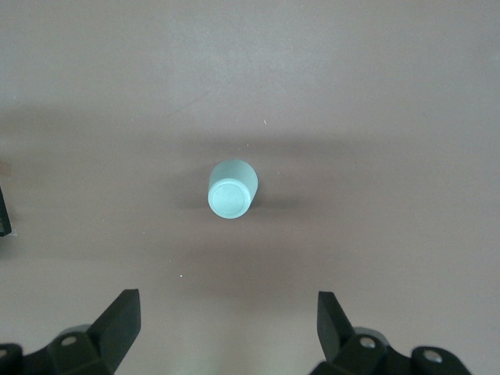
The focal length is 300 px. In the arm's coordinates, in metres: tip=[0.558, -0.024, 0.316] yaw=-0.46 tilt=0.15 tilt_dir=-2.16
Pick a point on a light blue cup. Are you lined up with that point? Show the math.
Light blue cup: pixel (233, 183)
Where the gripper would land: (245, 185)
Gap right in the image ≈ -0.015 m
Gap up in the image ≈ 0.004 m
Image right, in the arm's axes = (cos(yaw), sin(yaw)) = (cos(-0.46), sin(-0.46)) = (0.896, -0.444)
Image up, in the arm's axes = (-sin(yaw), cos(yaw)) = (0.444, 0.896)
Move = gap right × image right + gap up × image up = -0.015 × (0.896, -0.444) + 0.004 × (0.444, 0.896) = (-0.012, 0.010) m
Goal = tip + move = (0.558, -0.024) + (-0.012, 0.010) = (0.546, -0.014) m
Distance to move = √((-0.012)² + 0.010²) = 0.016 m
Lined up (within 0.02 m)? 0.016 < 0.02, so yes
